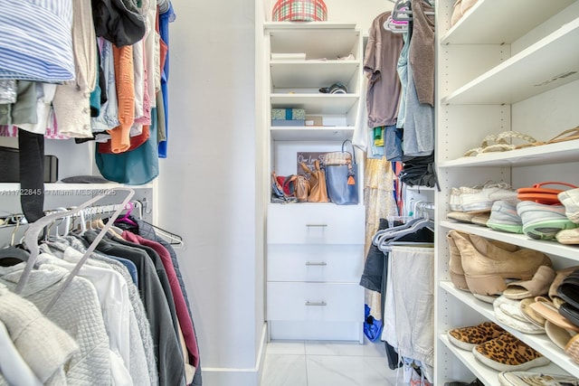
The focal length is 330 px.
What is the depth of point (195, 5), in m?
1.533
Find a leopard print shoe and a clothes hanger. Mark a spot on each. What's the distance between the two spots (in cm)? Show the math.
Leopard print shoe: at (508, 354), depth ~ 106.0 cm
Clothes hanger: at (46, 221), depth ~ 72.9 cm
Offset across the image ~ 134.0 cm
Depth offset = 106.0 - 72.9 = 33.1 cm
Distance = sqrt(offset across the image**2 + depth offset**2) = sqrt(134.0**2 + 33.1**2) = 138.0 cm
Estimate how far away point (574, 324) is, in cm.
80.4
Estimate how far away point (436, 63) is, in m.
1.279
